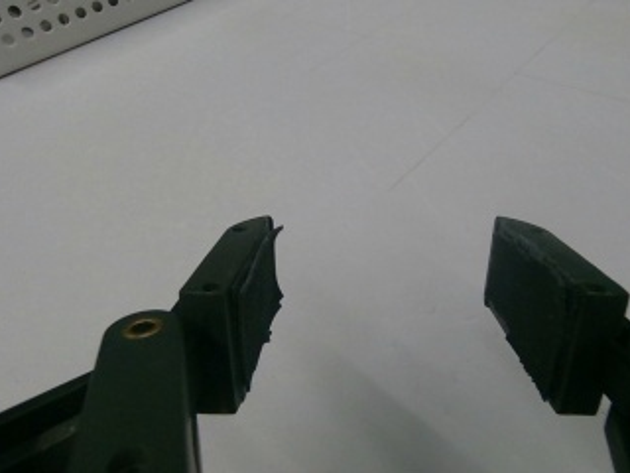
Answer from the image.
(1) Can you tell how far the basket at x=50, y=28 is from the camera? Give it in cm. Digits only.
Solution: 36.1
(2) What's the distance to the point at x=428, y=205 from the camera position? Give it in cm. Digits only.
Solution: 19.0
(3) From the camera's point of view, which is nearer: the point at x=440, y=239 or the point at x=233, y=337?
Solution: point at x=233, y=337
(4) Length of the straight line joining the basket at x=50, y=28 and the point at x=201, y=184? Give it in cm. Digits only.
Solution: 25.0
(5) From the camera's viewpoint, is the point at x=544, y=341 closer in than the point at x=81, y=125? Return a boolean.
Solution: True
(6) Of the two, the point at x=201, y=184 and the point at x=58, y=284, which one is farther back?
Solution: point at x=201, y=184
